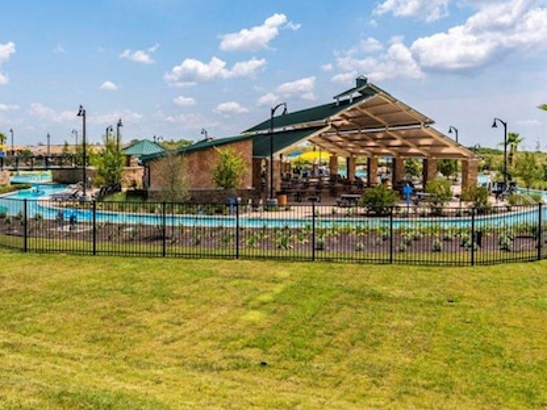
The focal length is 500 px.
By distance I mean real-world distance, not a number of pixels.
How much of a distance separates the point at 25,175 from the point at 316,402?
139 ft

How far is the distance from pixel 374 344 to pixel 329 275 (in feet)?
12.7

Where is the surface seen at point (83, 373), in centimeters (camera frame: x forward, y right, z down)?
(662, -241, 213)

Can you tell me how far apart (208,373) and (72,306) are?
12.9 ft

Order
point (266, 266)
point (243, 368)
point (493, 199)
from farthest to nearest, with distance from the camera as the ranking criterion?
point (493, 199), point (266, 266), point (243, 368)

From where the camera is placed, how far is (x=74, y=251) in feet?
47.0

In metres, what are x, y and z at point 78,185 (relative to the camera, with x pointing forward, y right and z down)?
(37.00, -14.25, -1.44)

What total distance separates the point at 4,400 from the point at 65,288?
5948 mm

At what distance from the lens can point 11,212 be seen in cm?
2396

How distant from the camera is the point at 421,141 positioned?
1192 inches

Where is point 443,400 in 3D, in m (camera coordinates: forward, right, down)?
(6.47, 2.12, 2.41)

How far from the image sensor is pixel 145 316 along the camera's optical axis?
366 inches

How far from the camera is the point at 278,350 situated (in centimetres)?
795

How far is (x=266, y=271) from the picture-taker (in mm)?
12385

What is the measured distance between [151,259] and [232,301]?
423 cm

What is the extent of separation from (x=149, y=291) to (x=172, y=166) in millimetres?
14956

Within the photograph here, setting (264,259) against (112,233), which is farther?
(112,233)

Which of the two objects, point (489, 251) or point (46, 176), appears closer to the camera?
point (489, 251)

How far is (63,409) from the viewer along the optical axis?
5123 mm

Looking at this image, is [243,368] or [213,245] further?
[213,245]

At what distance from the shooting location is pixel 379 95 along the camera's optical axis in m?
27.1

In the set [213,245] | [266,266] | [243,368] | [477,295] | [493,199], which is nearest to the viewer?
[243,368]

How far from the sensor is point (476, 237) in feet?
53.1
